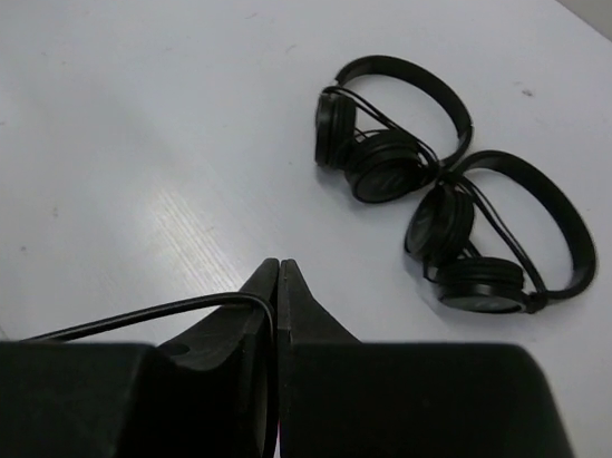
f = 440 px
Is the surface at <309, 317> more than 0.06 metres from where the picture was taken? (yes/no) yes
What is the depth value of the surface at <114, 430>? 0.030 metres
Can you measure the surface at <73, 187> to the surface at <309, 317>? 0.381 metres
